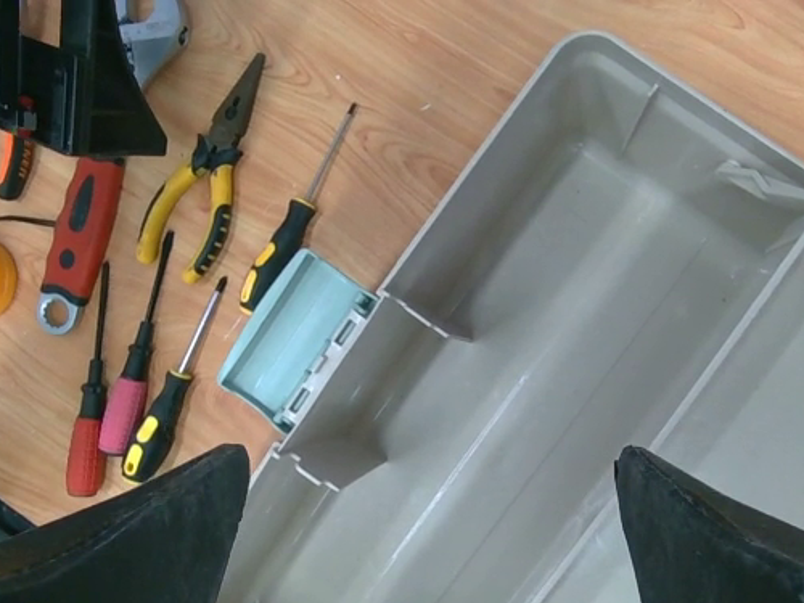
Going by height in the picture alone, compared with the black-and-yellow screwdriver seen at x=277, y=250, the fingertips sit lower.
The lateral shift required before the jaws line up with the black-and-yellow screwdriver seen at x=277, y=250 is 11 cm to the left.
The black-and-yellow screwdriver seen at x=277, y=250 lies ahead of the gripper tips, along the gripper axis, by 25 cm.
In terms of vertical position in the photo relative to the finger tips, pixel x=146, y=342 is further up.
